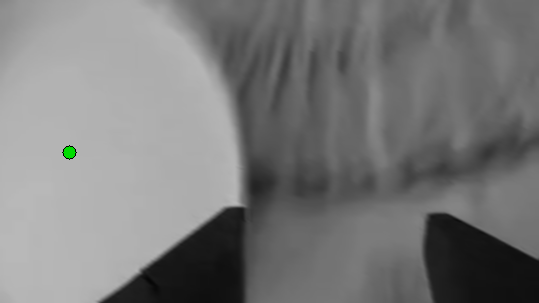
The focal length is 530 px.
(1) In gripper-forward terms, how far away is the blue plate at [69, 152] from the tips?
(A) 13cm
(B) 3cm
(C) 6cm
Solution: A
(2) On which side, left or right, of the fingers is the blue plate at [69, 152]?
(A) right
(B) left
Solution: B
